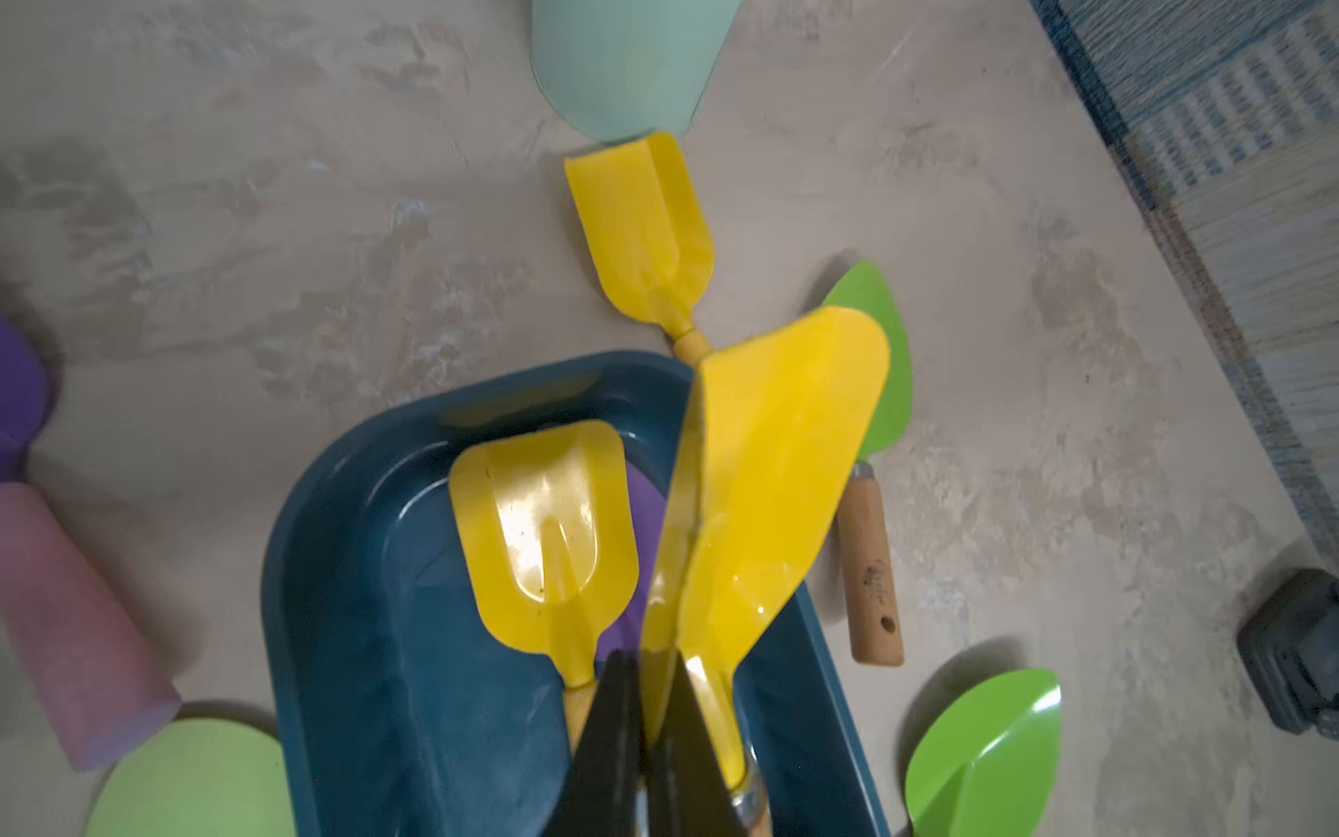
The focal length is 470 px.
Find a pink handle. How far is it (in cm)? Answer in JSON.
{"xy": [109, 695], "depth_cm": 14.4}
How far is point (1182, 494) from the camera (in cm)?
31.8
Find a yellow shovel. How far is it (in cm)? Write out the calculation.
Pixel: (537, 486)
Endpoints: (478, 607), (638, 572)
Size in the image = √((638 - 478)² + (607 - 572)²) = 164 px
Actual size ≈ 6.5 cm
Depth = focal length × actual size / size in the image = 470 × 6.5 / 164 = 18.6 cm
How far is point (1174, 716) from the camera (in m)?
0.28
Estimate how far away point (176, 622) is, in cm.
17.5
